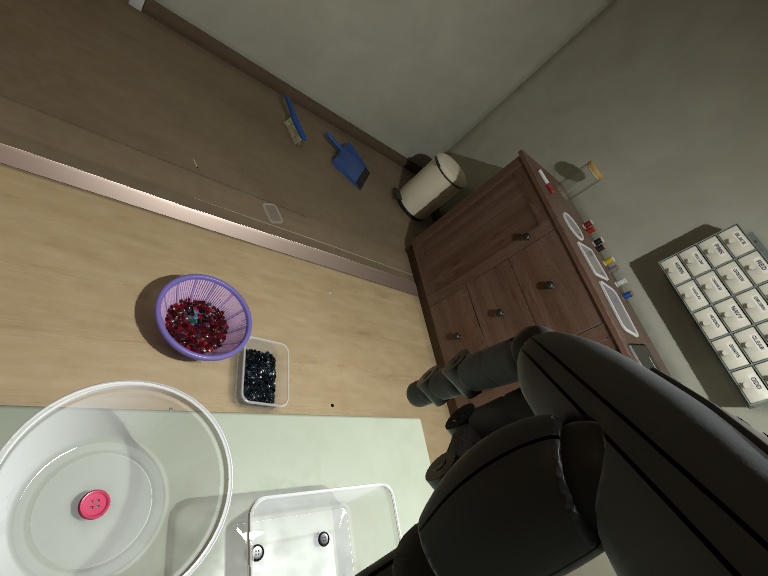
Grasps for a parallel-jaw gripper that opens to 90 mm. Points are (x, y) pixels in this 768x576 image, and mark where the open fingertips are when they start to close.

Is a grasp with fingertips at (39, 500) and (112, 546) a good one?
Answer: No

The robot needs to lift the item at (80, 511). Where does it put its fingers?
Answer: [[76, 481], [109, 528]]

